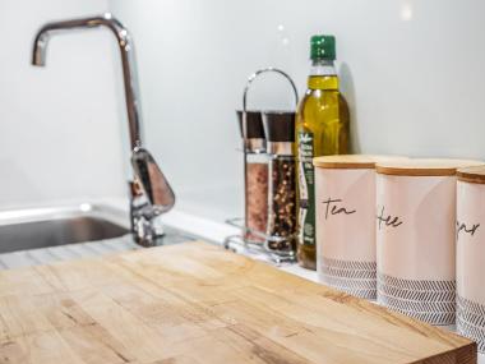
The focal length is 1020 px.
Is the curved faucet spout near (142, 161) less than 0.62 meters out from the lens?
No
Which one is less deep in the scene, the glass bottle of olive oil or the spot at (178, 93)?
The glass bottle of olive oil
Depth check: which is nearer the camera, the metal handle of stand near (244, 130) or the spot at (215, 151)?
The metal handle of stand near (244, 130)
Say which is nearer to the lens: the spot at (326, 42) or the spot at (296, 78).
The spot at (326, 42)
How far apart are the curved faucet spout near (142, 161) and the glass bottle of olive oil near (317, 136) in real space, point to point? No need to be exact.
0.4 meters
